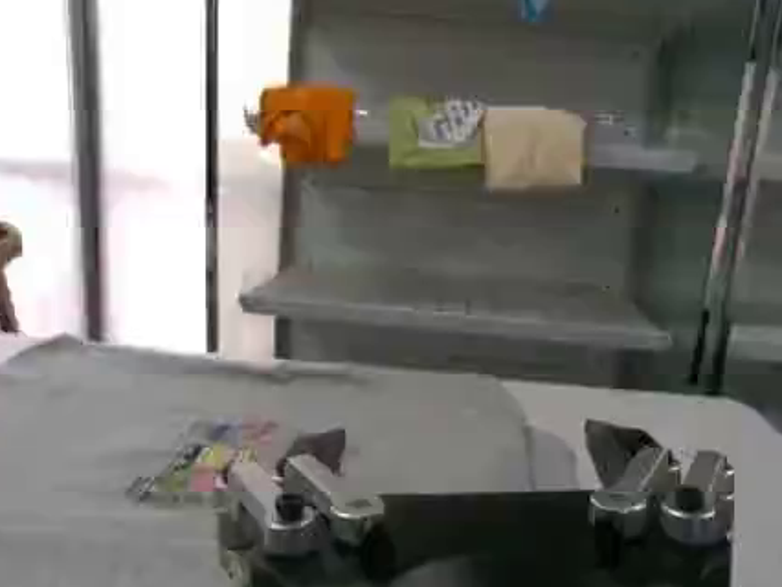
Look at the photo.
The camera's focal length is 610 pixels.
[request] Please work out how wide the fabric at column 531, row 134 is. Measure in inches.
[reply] About 7.5 inches
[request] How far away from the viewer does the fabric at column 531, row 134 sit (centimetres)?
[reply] About 117.9 centimetres
